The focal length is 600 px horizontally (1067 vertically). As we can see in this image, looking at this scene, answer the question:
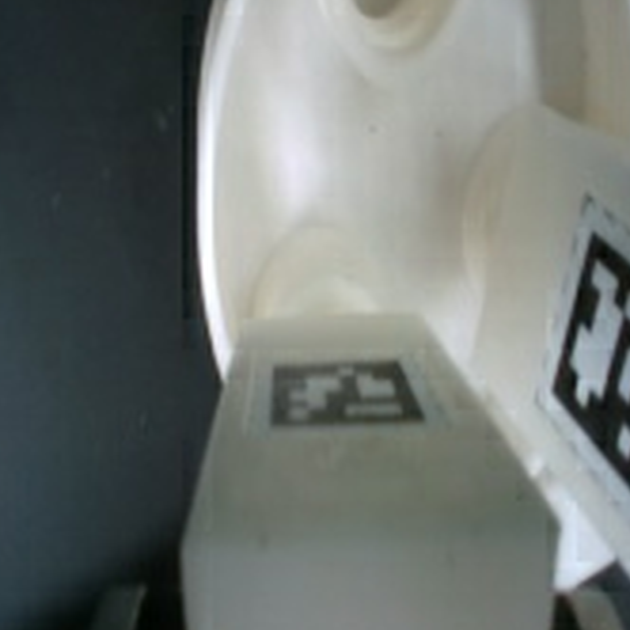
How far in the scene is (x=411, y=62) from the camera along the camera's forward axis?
15.1 centimetres

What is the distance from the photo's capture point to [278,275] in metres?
0.16

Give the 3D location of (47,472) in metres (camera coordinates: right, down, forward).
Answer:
(-0.072, 0.024, 0.161)

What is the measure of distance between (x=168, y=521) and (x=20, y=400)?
0.04 metres

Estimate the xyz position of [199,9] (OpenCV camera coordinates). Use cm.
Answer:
(-2.8, -4.1, 14.4)

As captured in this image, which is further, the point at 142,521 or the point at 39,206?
the point at 142,521

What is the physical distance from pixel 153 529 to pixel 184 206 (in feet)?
0.18

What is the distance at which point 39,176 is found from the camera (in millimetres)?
145

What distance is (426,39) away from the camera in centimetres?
15.1

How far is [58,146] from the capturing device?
0.472ft

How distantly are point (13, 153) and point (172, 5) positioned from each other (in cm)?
4.3

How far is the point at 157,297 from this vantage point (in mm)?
156

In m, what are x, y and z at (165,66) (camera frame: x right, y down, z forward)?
(-0.036, -0.034, 0.145)

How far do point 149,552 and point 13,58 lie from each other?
82 millimetres

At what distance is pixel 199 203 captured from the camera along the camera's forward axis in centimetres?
14.6

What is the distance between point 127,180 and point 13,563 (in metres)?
0.07

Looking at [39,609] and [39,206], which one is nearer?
[39,206]

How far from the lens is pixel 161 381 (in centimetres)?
16.1

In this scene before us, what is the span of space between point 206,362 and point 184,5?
0.05 metres

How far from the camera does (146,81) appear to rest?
145mm
